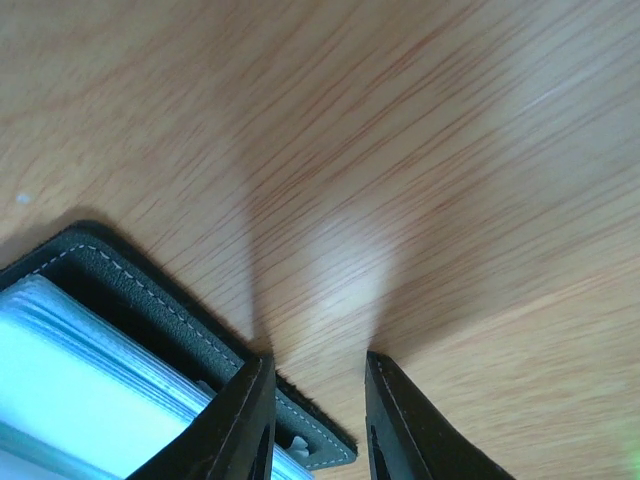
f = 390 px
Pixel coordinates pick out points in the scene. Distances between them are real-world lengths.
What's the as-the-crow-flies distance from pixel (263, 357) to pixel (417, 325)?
~36 mm
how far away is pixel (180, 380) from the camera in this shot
~96 mm
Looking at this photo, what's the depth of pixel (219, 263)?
~77 mm
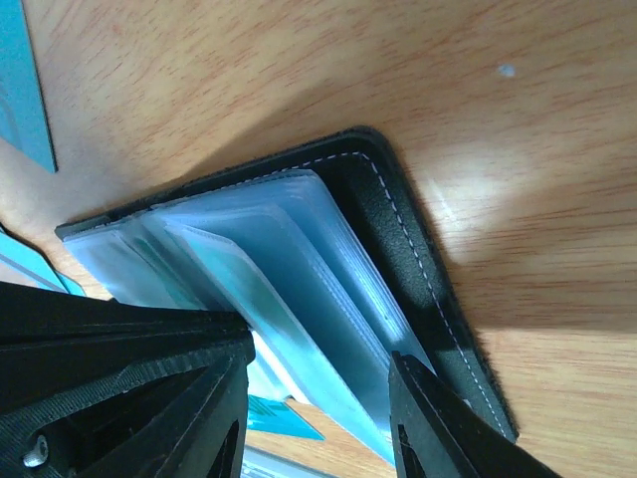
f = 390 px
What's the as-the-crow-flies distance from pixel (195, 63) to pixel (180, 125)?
~18 mm
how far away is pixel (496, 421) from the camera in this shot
~107 mm
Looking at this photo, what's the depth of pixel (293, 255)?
~90 mm
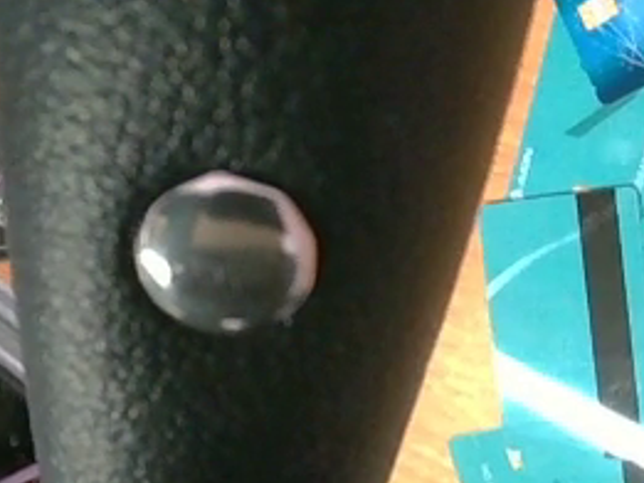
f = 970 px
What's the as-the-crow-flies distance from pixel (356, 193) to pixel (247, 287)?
~5 mm
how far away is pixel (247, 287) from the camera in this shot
~37 mm
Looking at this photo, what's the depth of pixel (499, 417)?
~348 mm
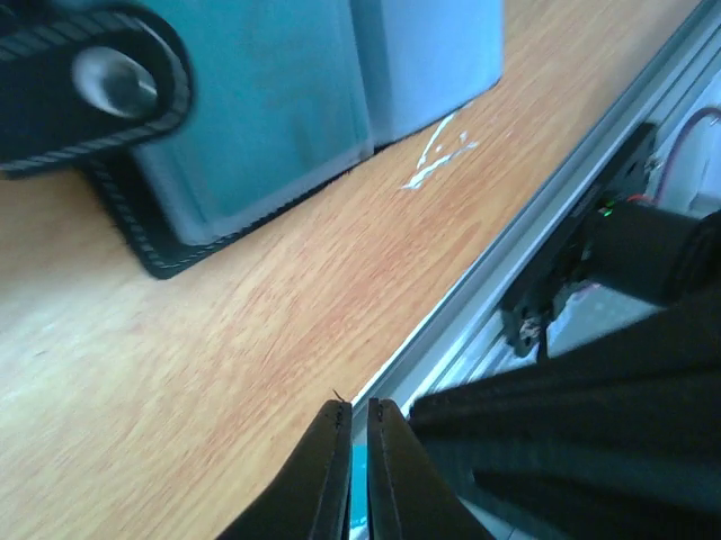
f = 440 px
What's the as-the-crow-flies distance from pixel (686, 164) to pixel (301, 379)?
~499 mm
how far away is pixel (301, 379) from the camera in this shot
~175 mm
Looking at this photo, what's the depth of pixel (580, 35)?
~223 mm
